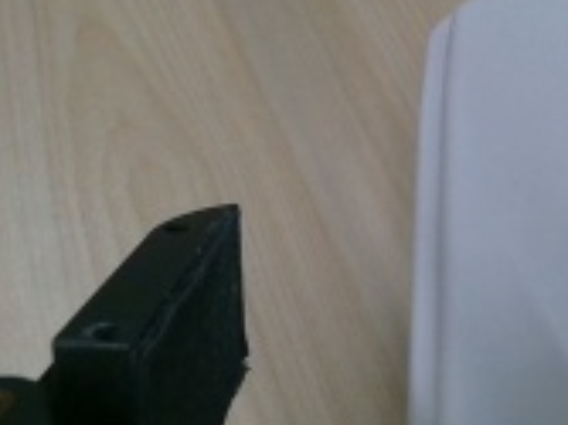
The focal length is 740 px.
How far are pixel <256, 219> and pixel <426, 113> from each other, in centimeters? 4.8
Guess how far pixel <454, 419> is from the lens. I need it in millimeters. 126
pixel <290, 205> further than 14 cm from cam yes
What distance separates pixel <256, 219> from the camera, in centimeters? 18.0
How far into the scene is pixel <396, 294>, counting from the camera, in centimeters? 16.6
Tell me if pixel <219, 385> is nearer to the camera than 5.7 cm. no
